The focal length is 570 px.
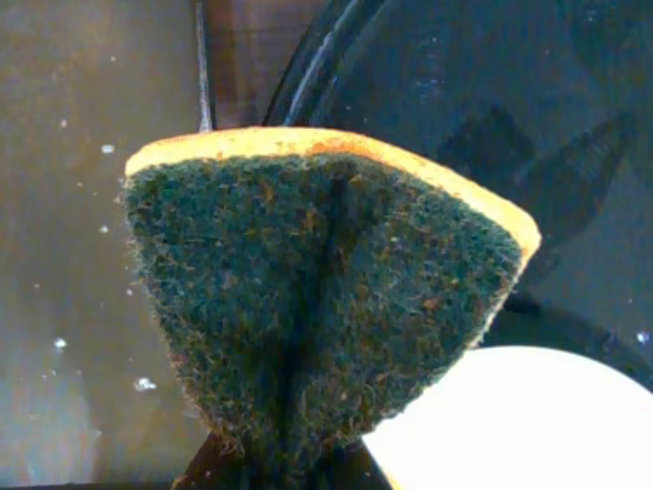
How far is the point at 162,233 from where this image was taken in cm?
7.3

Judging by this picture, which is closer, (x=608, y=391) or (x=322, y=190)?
(x=322, y=190)

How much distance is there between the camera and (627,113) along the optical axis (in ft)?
0.708

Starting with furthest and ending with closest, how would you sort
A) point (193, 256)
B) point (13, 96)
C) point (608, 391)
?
point (608, 391) → point (13, 96) → point (193, 256)

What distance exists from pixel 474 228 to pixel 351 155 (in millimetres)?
18

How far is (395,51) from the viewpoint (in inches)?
8.07

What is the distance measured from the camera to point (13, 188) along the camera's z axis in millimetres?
204

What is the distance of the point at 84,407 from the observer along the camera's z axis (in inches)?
8.74

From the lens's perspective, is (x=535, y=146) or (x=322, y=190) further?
(x=535, y=146)

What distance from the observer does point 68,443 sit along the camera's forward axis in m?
0.224

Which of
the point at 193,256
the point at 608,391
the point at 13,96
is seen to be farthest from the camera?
the point at 608,391

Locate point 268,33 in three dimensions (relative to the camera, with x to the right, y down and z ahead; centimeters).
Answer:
(-2.1, -7.7, 20.2)

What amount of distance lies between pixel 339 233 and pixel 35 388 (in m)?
0.195

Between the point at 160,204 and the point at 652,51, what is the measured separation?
20.9 centimetres

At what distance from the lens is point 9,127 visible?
20.0 cm

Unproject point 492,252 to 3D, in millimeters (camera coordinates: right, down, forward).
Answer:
(21, 1, 72)

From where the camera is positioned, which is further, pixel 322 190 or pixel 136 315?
pixel 136 315

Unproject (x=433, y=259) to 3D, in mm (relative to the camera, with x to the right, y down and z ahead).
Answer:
(13, 2, 73)

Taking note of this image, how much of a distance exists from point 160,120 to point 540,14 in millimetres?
144

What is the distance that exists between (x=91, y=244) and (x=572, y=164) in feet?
0.607

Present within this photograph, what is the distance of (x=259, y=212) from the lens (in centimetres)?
7.4

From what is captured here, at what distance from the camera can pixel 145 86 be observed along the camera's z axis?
20.0 centimetres
